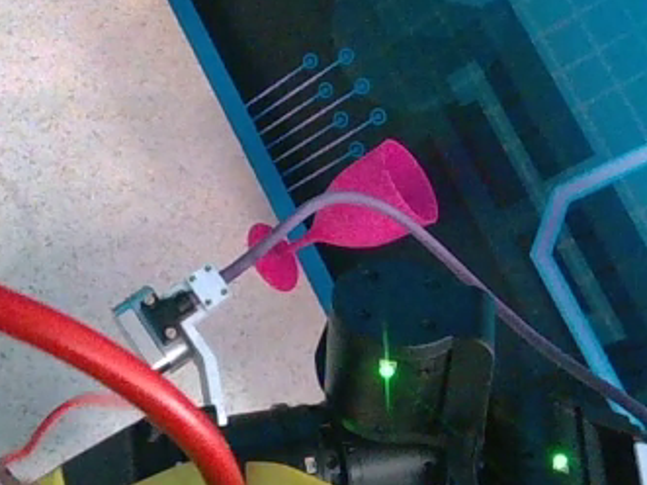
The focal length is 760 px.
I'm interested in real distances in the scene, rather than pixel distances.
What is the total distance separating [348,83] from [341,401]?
1.785 feet

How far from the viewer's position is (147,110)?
0.711 metres

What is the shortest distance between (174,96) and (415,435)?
1.707 feet

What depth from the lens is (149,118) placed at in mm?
709

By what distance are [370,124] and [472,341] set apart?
534 millimetres

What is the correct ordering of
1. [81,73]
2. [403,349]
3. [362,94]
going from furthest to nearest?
1. [362,94]
2. [81,73]
3. [403,349]

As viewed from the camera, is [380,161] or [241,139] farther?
[241,139]

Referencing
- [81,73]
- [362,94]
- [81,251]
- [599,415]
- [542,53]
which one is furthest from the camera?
[362,94]

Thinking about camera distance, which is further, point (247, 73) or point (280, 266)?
point (247, 73)

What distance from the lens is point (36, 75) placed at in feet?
1.993

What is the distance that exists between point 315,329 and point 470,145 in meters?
0.239

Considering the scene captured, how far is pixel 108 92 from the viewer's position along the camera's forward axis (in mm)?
675

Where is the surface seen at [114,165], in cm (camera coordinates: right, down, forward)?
(-18.1, -6.7, 64.0)

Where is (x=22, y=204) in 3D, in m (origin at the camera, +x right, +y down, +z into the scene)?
(-0.221, -0.028, 0.537)

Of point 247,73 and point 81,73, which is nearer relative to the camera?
point 81,73

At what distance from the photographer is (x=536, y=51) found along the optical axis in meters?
0.734

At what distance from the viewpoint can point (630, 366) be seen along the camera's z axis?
2.455ft

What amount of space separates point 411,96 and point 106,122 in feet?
1.036

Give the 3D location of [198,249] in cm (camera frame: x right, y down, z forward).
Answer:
(-11.4, 0.6, 68.4)

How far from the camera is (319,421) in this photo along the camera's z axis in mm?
360

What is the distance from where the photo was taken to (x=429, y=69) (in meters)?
0.781

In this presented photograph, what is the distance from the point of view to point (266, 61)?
2.828 ft

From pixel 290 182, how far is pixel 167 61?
198mm
